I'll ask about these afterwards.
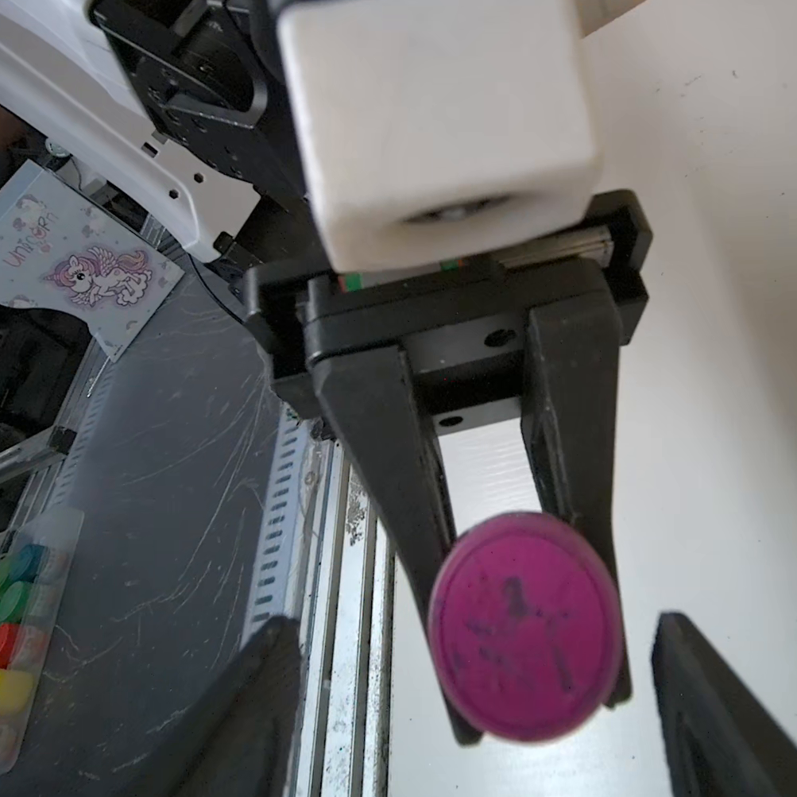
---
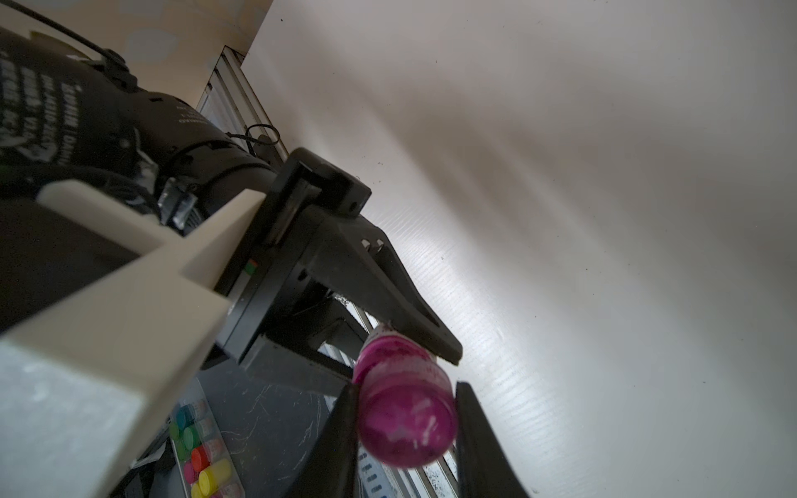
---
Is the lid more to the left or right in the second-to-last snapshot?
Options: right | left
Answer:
right
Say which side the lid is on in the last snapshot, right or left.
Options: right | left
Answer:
left
